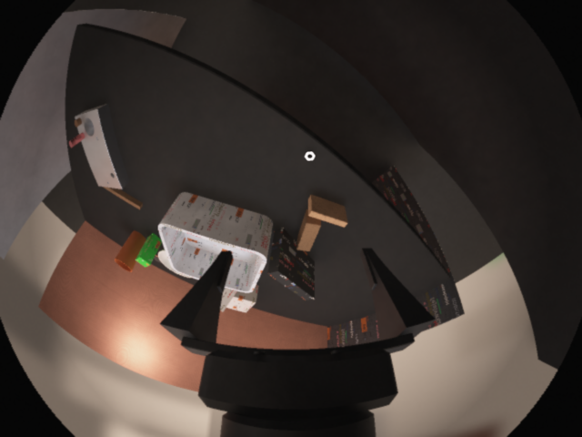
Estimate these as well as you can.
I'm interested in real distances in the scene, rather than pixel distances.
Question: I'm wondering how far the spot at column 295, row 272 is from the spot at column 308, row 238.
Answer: 8 centimetres

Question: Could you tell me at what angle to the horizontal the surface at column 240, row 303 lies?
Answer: 1°

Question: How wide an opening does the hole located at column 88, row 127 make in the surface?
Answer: 4 centimetres

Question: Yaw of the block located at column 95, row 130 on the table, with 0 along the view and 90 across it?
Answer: 5°

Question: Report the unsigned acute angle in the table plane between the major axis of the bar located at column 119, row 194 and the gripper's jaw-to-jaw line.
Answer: 36°

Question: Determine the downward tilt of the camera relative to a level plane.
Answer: 45°

